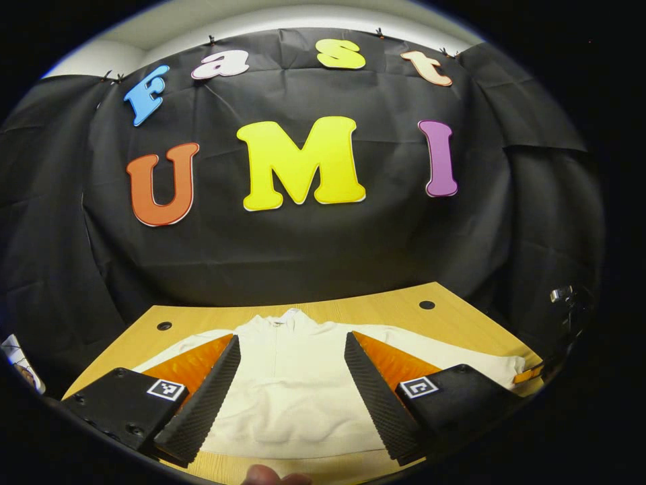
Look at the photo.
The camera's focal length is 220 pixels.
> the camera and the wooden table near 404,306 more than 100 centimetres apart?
No
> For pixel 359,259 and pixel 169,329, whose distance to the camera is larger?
pixel 359,259
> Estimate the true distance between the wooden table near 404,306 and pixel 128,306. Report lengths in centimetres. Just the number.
104.8
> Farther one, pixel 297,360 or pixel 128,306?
pixel 128,306
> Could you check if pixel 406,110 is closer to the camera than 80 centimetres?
Yes
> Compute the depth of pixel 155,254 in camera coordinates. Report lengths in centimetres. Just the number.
56.2
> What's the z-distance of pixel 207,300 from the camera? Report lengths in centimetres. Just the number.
62.8
